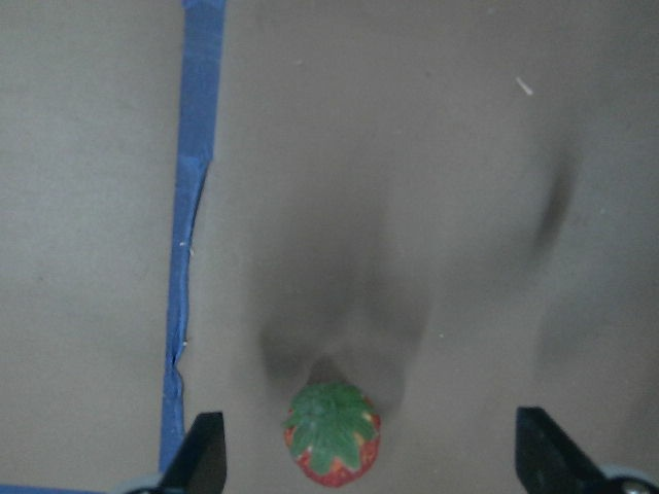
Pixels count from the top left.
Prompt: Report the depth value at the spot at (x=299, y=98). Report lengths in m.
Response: About 0.131 m

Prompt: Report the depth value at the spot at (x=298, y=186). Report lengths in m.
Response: About 0.140 m

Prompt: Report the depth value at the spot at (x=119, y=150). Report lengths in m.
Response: About 0.133 m

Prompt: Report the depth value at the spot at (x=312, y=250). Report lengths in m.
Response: About 0.148 m

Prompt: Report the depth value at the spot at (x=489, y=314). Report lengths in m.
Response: About 0.161 m

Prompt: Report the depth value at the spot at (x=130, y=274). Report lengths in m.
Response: About 0.147 m

